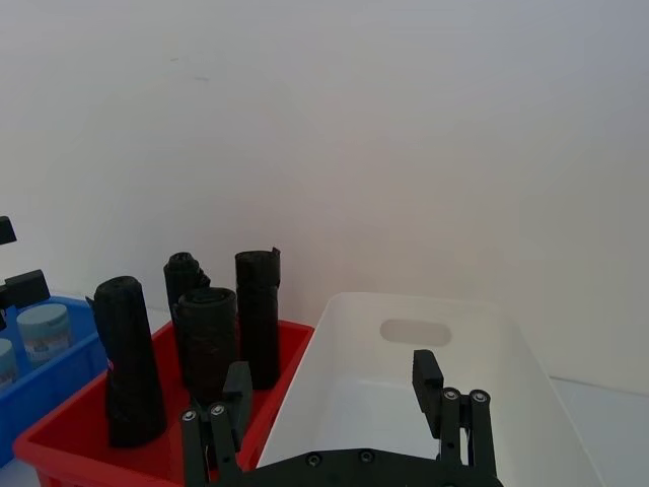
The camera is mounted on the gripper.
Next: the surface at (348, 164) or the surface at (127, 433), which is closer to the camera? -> The surface at (127, 433)
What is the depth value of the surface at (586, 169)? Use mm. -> 419 mm
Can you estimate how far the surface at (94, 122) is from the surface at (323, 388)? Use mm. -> 488 mm
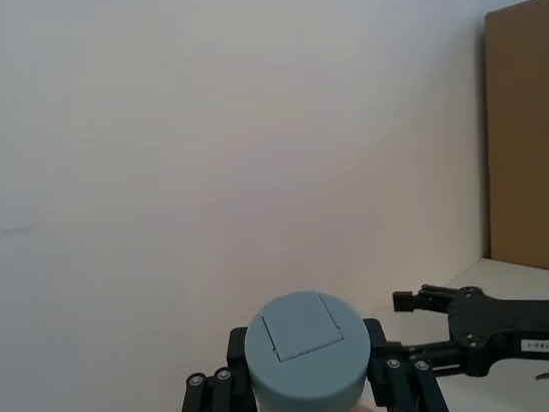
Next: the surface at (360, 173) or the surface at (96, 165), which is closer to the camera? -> The surface at (96, 165)
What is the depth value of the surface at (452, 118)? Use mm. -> 793 mm
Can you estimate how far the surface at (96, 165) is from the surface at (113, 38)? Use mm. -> 122 mm
